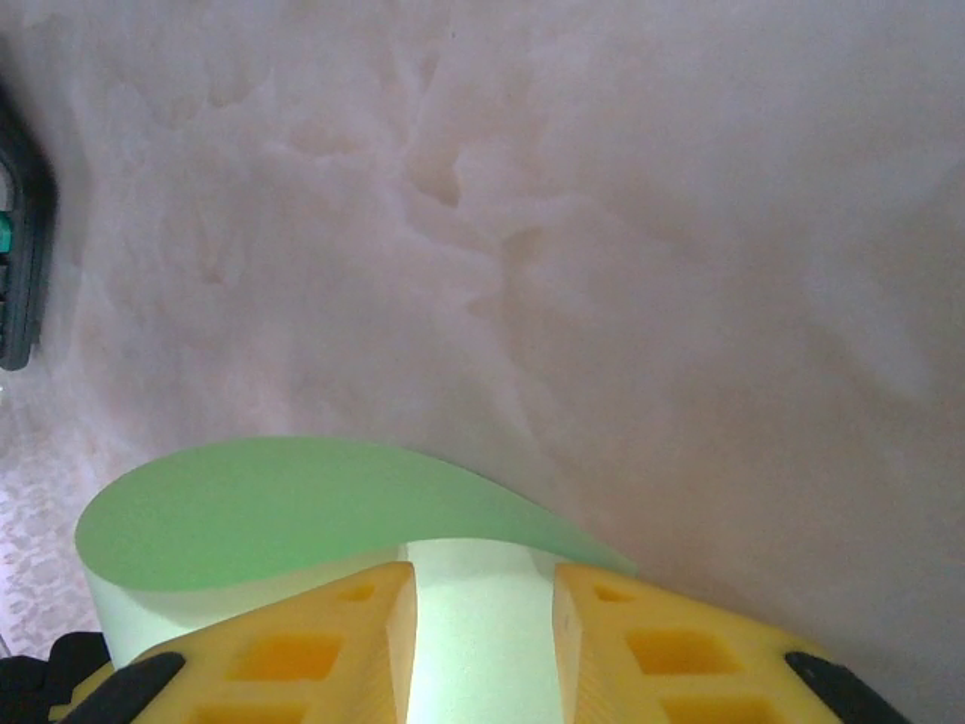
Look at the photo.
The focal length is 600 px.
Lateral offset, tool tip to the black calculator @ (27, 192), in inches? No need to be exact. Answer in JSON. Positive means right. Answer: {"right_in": -7}
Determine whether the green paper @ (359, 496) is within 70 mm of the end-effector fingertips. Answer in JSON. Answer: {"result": true}
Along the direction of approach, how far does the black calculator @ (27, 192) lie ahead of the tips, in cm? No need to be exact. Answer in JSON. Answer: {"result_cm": 16}
